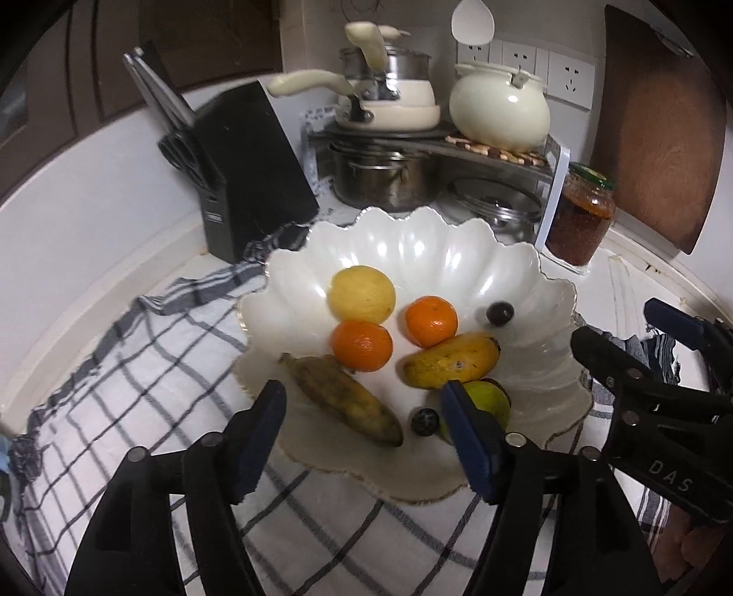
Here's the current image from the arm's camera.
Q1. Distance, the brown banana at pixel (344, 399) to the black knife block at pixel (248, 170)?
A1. Just about 0.287 m.

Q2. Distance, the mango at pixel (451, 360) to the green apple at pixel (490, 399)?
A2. Just about 0.040 m.

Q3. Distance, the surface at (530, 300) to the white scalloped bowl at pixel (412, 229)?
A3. Just about 0.149 m.

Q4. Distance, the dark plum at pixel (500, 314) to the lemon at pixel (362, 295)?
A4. Just about 0.133 m.

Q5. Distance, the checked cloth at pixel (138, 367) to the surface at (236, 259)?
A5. Just about 0.191 m.

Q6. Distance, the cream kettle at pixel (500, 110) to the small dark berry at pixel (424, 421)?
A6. Just about 0.385 m.

